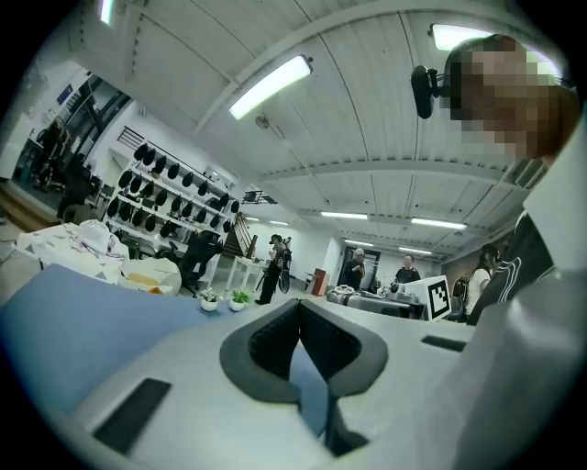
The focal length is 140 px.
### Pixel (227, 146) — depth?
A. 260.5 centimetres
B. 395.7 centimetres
A

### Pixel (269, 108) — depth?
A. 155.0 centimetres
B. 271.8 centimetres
A

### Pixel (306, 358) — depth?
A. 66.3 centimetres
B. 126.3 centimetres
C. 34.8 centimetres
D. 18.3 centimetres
C

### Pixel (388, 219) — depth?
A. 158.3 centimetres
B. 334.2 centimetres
B

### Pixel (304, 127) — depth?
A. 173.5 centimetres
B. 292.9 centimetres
A

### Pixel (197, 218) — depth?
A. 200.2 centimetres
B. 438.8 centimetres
A

